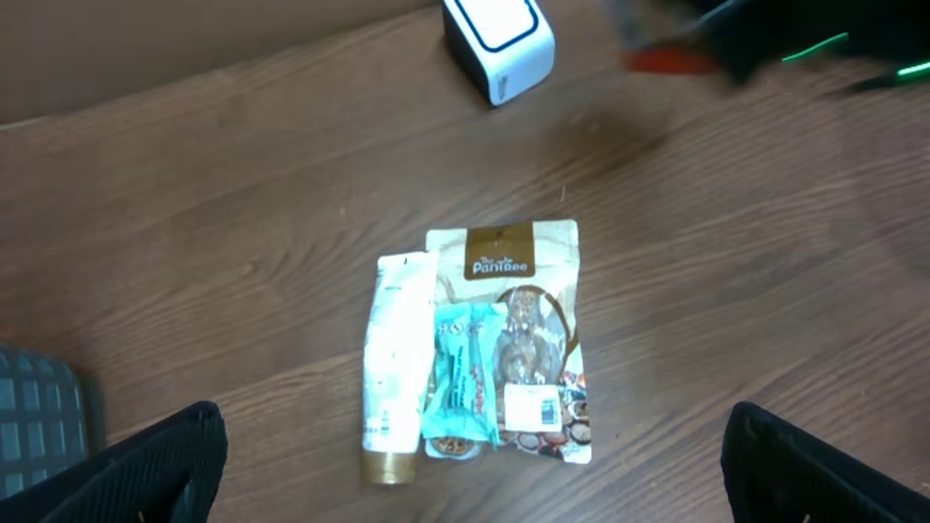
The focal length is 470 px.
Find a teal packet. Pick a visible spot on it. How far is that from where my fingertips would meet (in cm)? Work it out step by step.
Where the fingertips would meet: pixel (462, 429), depth ≈ 9.5 cm
Teal packet: pixel (459, 416), depth ≈ 42.1 cm
Forward = object depth - fingertip depth = 42.1 - 9.5 = 32.6 cm
Right of the fingertips ≈ -0.5 cm
Down from the fingertips ≈ 10.3 cm
Straight-line distance = √(forward² + right² + down²) = √(32.6² + (-0.5)² + 10.3²) = 34.2 cm
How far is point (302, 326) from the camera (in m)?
0.485
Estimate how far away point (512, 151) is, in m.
0.539
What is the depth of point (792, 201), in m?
0.520
